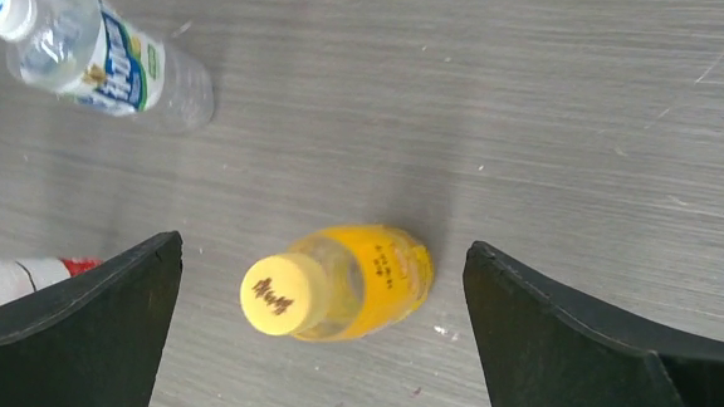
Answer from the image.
Would moving the yellow cap @ (285, 287) leftward in the camera view bring it horizontally closer to the blue-labelled bottle @ (73, 50)?
1. yes
2. no
1
Compared with the left side of the image, does the right side show more or less of the blue-labelled bottle @ (73, 50)?
1. less
2. more
1
If someone wrote a minus sign in front of their answer for the length of the blue-labelled bottle @ (73, 50) minus the length of the yellow cap @ (285, 287), did they err?
1. no
2. yes
2
Which would take more copies to span the length of a table: the blue-labelled bottle @ (73, 50) or the yellow cap @ (285, 287)?
1. the yellow cap
2. the blue-labelled bottle
1
Does the blue-labelled bottle @ (73, 50) fail to be farther from the lens than the yellow cap @ (285, 287)?
1. no
2. yes
1
Dragging both straight at the camera, does the yellow bottle @ (345, 283) reach it before the blue-labelled bottle @ (73, 50)?
1. yes
2. no
1
